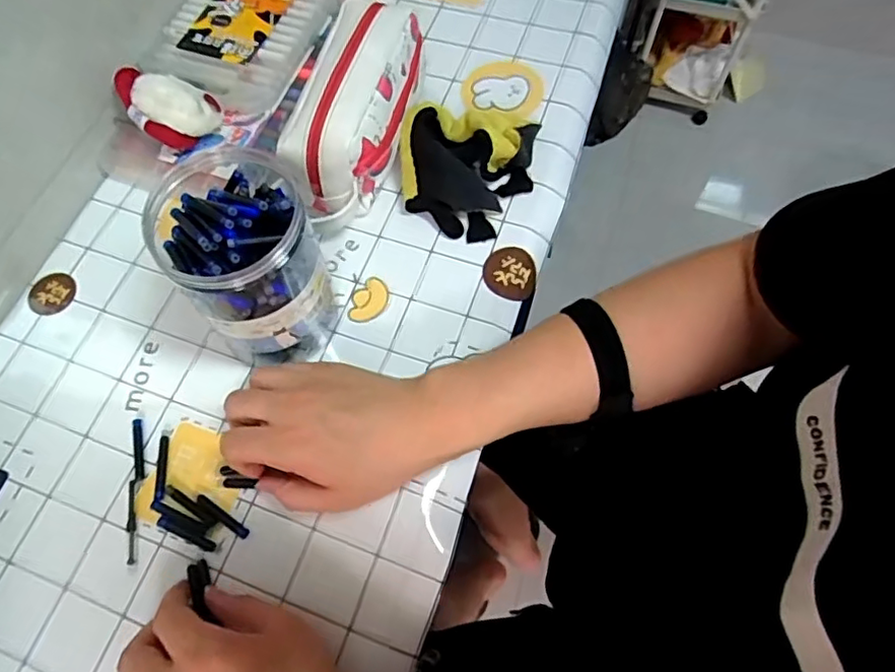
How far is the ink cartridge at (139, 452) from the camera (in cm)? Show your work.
Edge pixels: (138, 418), (140, 480)
Physical size ≈ 4.7 cm
Apparent size = √((140 − 138)² + (480 − 418)²) = 62 px
Focal length ≈ 610 px
Depth = focal length × physical size / apparent size = 610 × 4.7 / 62 = 46.2 cm
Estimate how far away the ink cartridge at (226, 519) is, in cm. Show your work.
Edge pixels: (197, 496), (248, 536)
Physical size ≈ 4.6 cm
Apparent size = √((248 − 197)² + (536 − 496)²) = 65 px
Depth = focal length × physical size / apparent size = 610 × 4.6 / 65 = 43.2 cm
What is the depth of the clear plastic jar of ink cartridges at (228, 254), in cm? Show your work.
Edge pixels: (252, 148), (252, 364)
Physical size ≈ 15.8 cm
Apparent size = 364 − 148 = 216 px
Depth = focal length × physical size / apparent size = 610 × 15.8 / 216 = 44.6 cm
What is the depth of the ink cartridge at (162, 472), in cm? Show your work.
Edge pixels: (164, 435), (160, 500)
Physical size ≈ 4.9 cm
Apparent size = √((164 − 160)² + (500 − 435)²) = 65 px
Depth = focal length × physical size / apparent size = 610 × 4.9 / 65 = 46.0 cm
